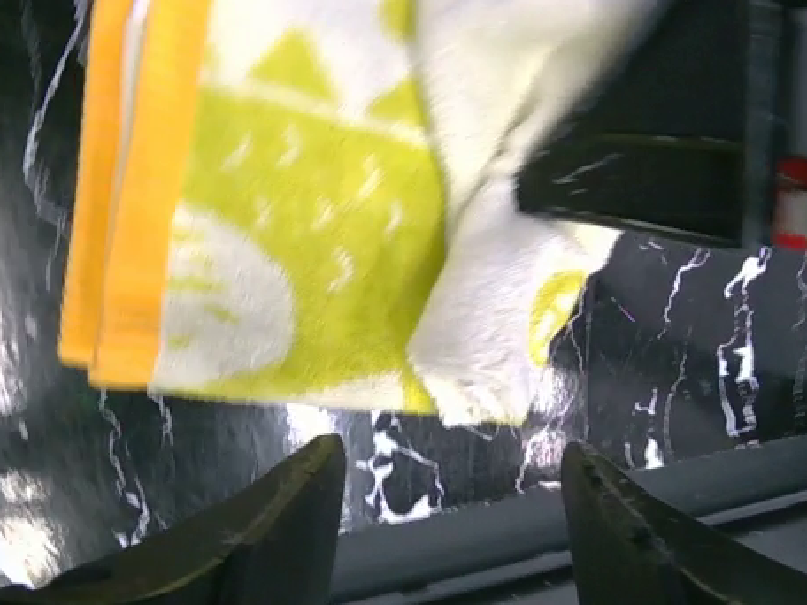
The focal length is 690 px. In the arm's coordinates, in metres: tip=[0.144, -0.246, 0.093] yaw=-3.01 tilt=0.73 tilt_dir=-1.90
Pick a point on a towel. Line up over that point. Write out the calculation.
Towel: at (299, 227)
Going straight down, the gripper lands at: (369, 388)
Error right in the image ≈ -0.020 m
Error up in the image ≈ 0.049 m
Image right, in the arm's axes = (cos(yaw), sin(yaw)) = (cos(-3.01), sin(-3.01)) = (-0.991, -0.131)
Image up, in the arm's axes = (-sin(yaw), cos(yaw)) = (0.131, -0.991)
Move = error right × image right + error up × image up = -0.020 × (-0.991, -0.131) + 0.049 × (0.131, -0.991) = (0.026, -0.046) m
New position = tip + move = (0.144, -0.246) + (0.026, -0.046) = (0.170, -0.292) m
Distance to move = √(0.026² + (-0.046)²) = 0.053 m
Lined up already (within 0.02 m)? 0.053 ≥ 0.02, so no
